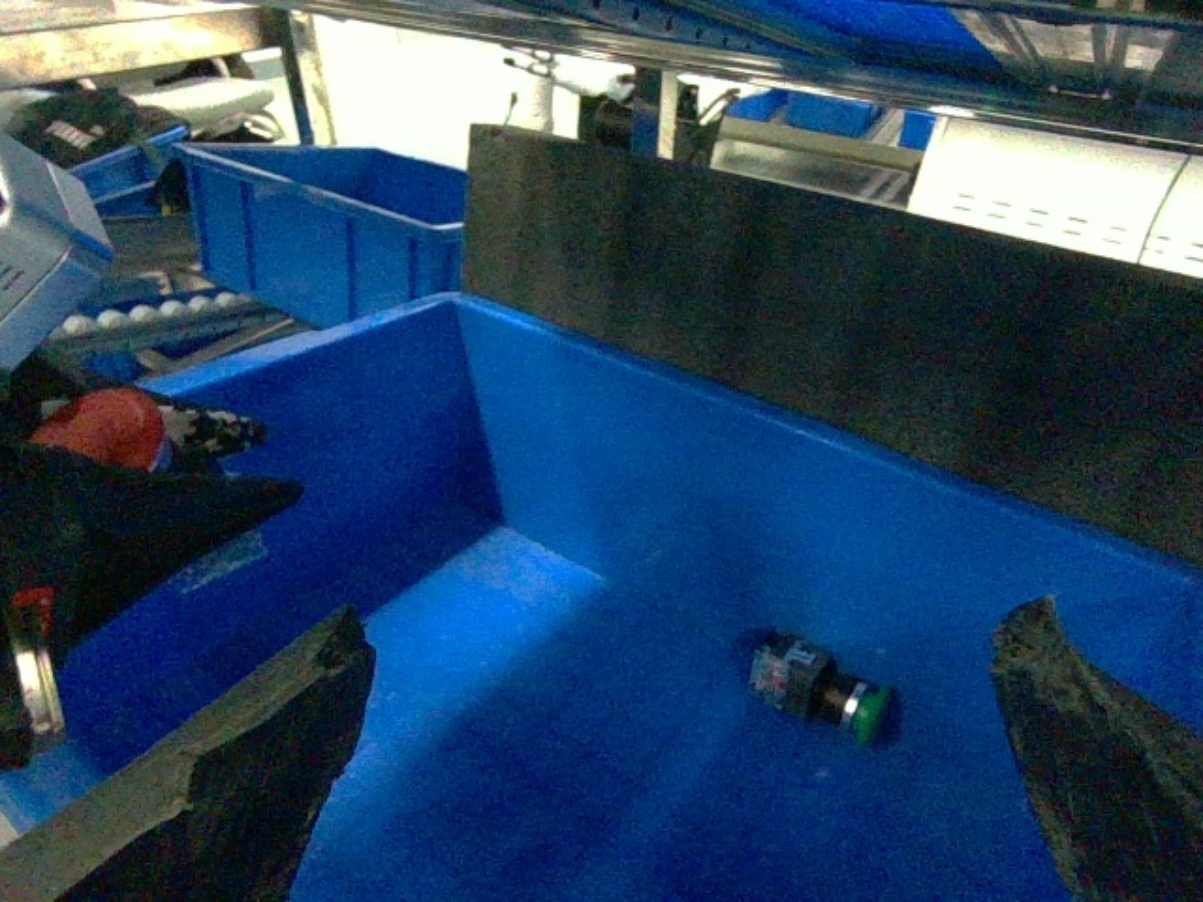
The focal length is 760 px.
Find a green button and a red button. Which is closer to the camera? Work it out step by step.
Green button: at (818, 688), depth ≈ 43.3 cm
Red button: at (113, 429), depth ≈ 23.3 cm
Comparison: 23.3 < 43.3
Answer: red button
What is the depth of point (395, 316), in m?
0.484
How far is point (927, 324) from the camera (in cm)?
37.1
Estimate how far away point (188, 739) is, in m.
0.072
